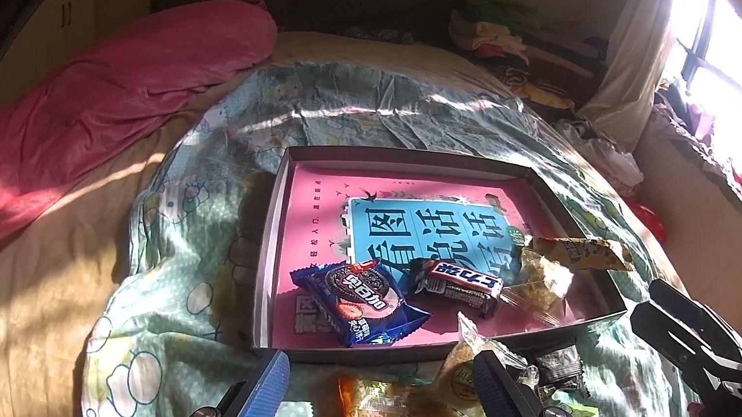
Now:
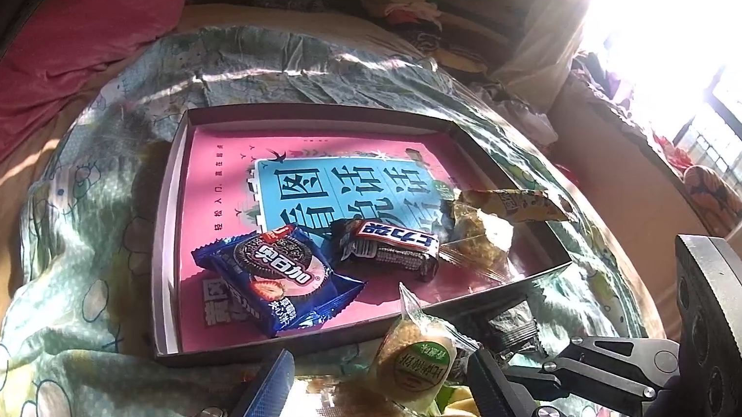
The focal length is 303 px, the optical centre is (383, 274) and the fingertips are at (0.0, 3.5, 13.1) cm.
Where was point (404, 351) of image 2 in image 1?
[460, 367]
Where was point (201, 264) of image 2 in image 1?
[297, 283]
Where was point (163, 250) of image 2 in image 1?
[265, 268]
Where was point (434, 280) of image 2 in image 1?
[494, 318]
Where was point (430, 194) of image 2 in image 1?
[503, 239]
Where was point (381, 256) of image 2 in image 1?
[448, 293]
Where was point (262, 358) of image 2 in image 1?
[337, 362]
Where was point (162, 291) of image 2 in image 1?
[262, 300]
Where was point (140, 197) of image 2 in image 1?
[245, 220]
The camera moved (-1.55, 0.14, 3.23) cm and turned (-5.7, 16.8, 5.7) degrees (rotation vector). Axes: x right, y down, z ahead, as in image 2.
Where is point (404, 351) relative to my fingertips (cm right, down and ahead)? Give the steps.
Match in image 1: (460, 367)
Lens distortion: too large to triangulate
Estimated depth ≈ 12.2 cm
Right of the camera = (x - centre x) × depth / focal length = (404 - 383) × 12.2 / 303 = 0.8 cm
Down from the camera = (y - centre y) × depth / focal length = (351 - 274) × 12.2 / 303 = 3.1 cm
From the fingertips = (right, down, depth) - fingertips = (0.8, 3.1, 12.2) - (0.0, 3.5, 13.1) = (0.8, -0.4, -0.9) cm
Between the fingers? yes
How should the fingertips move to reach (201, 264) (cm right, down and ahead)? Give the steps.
Match in image 1: (297, 283)
Lens distortion: too large to triangulate
Estimated depth ≈ 14.0 cm
Right of the camera ≈ -9.6 cm
Down from the camera ≈ -0.5 cm
From the fingertips = (right, down, depth) - fingertips = (-9.6, -0.5, 14.0) - (0.0, 3.5, 13.1) = (-9.6, -4.0, 0.9) cm
Between the fingers? no
